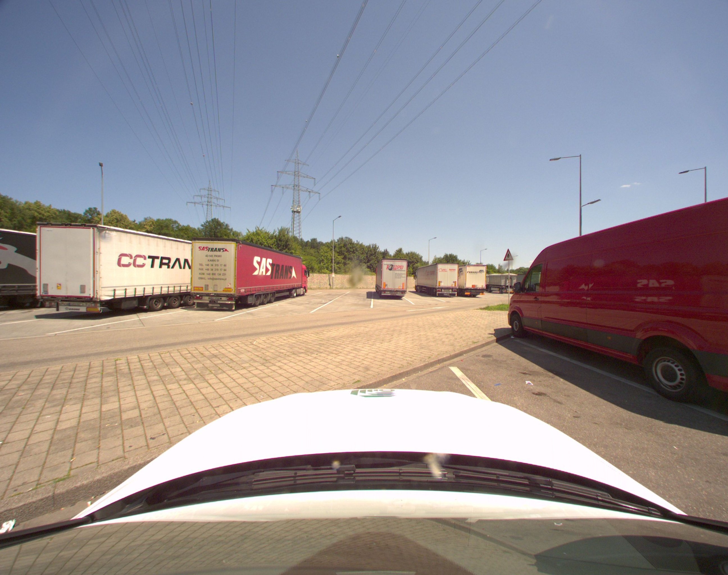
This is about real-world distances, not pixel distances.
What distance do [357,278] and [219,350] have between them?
156ft

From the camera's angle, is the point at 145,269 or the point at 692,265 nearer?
the point at 692,265

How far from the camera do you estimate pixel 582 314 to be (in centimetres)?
523

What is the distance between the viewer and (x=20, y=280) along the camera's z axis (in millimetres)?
13966

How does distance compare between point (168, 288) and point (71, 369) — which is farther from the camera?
point (168, 288)

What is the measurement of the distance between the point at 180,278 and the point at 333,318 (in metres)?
10.5

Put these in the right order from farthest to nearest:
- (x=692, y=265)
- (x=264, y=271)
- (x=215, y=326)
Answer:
(x=264, y=271), (x=215, y=326), (x=692, y=265)

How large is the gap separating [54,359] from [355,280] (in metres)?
47.3

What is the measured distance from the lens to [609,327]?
457cm

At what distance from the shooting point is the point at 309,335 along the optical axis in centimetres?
749

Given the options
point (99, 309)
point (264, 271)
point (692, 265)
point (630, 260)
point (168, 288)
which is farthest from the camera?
point (264, 271)

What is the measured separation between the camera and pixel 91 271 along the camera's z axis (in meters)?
11.1

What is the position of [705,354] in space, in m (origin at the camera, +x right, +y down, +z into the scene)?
(3.91, 0.78, 3.16)

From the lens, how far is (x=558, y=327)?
19.6 ft

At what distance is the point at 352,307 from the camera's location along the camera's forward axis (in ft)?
62.7

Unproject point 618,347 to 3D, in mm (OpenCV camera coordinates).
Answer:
(4012, 971, 4377)

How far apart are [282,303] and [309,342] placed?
14.8 metres

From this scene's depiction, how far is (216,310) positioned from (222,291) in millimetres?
1348

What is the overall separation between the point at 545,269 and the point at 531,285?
123 centimetres

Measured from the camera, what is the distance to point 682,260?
349 centimetres

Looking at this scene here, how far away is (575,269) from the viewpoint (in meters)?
5.49

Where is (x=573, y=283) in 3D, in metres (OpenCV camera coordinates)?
(4.16, -0.05, 5.55)

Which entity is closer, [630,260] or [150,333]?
[630,260]
